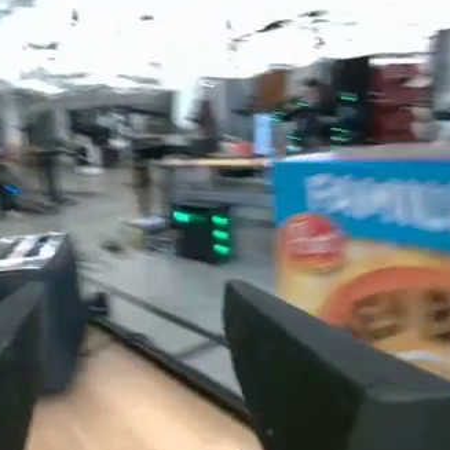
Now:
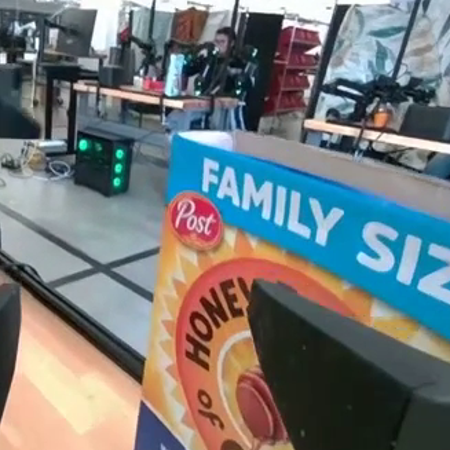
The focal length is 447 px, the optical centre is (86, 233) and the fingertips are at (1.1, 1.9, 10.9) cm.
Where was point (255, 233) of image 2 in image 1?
[385, 239]
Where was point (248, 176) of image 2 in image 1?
[365, 181]
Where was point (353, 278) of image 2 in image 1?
out of view
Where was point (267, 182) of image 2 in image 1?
[392, 179]
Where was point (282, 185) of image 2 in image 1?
[412, 177]
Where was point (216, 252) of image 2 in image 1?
[340, 271]
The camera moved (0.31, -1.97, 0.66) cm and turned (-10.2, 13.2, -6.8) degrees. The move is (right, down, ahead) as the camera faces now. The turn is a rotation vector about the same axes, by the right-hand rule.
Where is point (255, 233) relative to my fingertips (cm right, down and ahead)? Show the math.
Same point in image 1: (385, 239)
Lens distortion: small
Without the rotation = (385, 239) rotated by (10.2, -13.2, 6.8) degrees = (257, 189)
Disparity in y = 189 - 233 = -44 px
Pixels from centre = 189 - 233 = -44 px
Depth = (focal length * move down - pixels from centre * move ahead) / disparity = (447 * (-1.97) - (-44) * 0.66) / (-44) = (-880.59 - (-29.04)) / (-44) = -851.55 / (-44) = 19.4 cm
Right of the camera = (x - centre x) * depth / focal length = (255 - 86) * 19.4 / 447 = 7.3 cm
Down from the camera = (y - centre y) * depth / focal length = (233 - 233) * 19.4 / 447 = 0.0 cm
From the fingertips = (right, down, depth) - fingertips = (7.3, 0.0, 19.4) - (1.1, 1.9, 10.9) = (6.2, -1.9, 8.5) cm
Between the fingers? no
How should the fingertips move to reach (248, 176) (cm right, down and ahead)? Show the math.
Same point in image 1: (365, 181)
Lens distortion: small
Without the rotation = (365, 181) rotated by (10.2, -13.2, 6.8) degrees = (252, 133)
Disparity in y = 133 - 176 = -43 px
Pixels from centre = 133 - 233 = -100 px
Depth = (focal length * move down - pixels from centre * move ahead) / disparity = (447 * (-1.97) - (-100) * 0.66) / (-43) = (-880.59 - (-66)) / (-43) = -814.59 / (-43) = 18.9 cm
Right of the camera = (x - centre x) * depth / focal length = (248 - 86) * 18.9 / 447 = 6.8 cm
Down from the camera = (y - centre y) * depth / focal length = (176 - 233) * 18.9 / 447 = -2.4 cm
From the fingertips = (right, down, depth) - fingertips = (6.8, -2.4, 18.9) - (1.1, 1.9, 10.9) = (5.7, -4.3, 8.0) cm
Between the fingers? no
